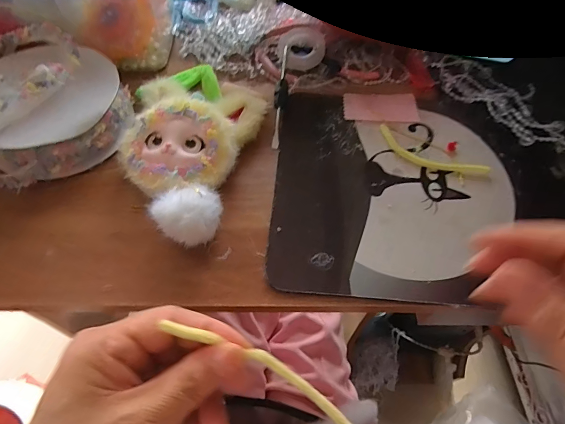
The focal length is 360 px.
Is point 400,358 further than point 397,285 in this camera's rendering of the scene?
Yes

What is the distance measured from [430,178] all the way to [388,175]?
3.6cm

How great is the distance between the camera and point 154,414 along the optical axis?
0.159 m

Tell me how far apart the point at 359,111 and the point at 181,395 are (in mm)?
289

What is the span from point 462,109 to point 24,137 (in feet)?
1.281

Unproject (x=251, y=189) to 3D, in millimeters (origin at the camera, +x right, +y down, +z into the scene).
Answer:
(-26, -19, 306)

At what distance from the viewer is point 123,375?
168 mm

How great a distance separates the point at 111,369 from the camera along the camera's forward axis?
16.5 cm

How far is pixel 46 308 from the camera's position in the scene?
0.827 ft

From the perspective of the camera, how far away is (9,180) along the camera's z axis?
0.952ft

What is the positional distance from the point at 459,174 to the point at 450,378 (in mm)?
636

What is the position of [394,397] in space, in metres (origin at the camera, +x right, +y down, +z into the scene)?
(0.253, 0.418, 0.819)

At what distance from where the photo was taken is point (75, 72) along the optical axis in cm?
31.0

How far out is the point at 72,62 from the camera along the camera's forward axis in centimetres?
31.3

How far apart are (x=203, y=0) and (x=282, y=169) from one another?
0.948ft

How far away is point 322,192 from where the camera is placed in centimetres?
30.5

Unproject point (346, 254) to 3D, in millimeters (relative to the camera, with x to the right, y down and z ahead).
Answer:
(48, 32, 273)

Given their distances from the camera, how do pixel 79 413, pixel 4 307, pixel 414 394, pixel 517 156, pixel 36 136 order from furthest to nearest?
pixel 414 394 → pixel 517 156 → pixel 36 136 → pixel 4 307 → pixel 79 413

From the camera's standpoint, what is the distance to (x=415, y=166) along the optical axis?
0.319 metres

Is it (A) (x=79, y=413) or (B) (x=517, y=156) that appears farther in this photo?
(B) (x=517, y=156)

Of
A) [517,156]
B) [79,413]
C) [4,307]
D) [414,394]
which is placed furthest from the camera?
[414,394]

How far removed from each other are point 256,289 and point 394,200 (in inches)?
5.34

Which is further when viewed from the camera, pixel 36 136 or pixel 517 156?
pixel 517 156
